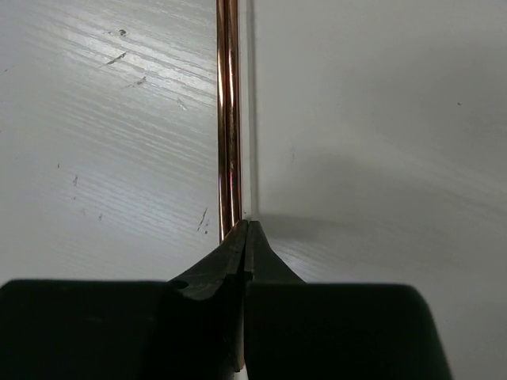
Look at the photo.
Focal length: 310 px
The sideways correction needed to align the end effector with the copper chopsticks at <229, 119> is 0.9 centimetres to the left.
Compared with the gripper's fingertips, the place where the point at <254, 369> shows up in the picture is lower.
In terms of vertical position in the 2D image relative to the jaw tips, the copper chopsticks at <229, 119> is further up.
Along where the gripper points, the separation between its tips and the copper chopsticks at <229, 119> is 3.3 centimetres.
